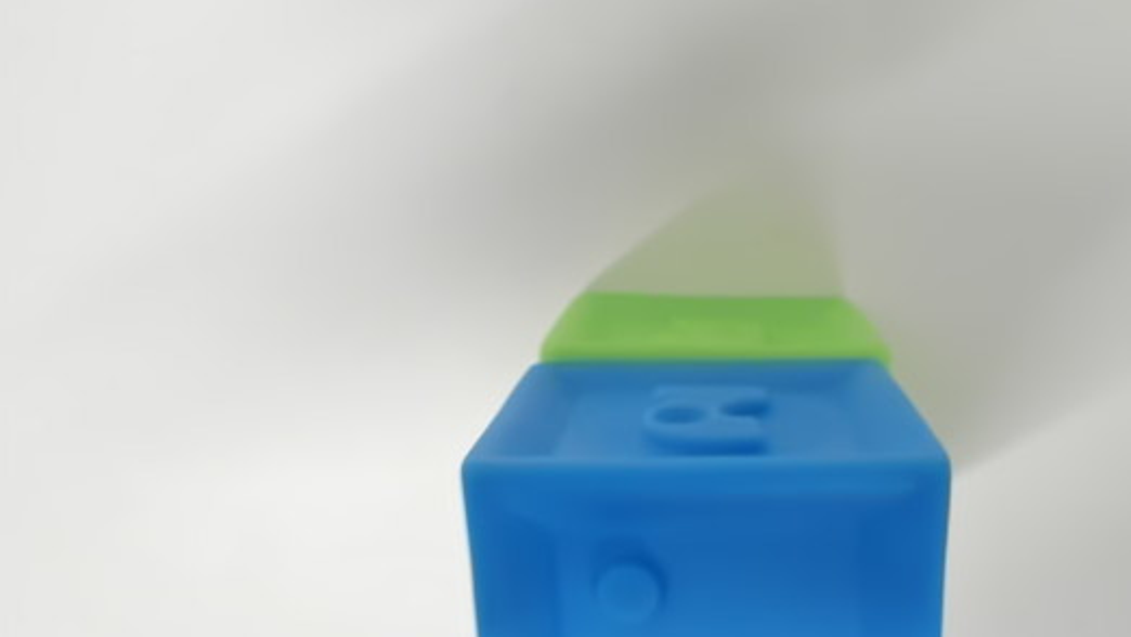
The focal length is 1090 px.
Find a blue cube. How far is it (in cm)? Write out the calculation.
Position in the image: (709, 540)
Edge pixels: (477, 619), (939, 619)
Size in pixels = 939 - 477 = 462 px
Real size ≈ 5.2 cm
Depth = focal length · real size / size in pixels = 1090 · 5.2 / 462 = 12.3 cm
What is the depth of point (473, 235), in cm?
21.4
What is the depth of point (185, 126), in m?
0.21
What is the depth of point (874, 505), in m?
0.12
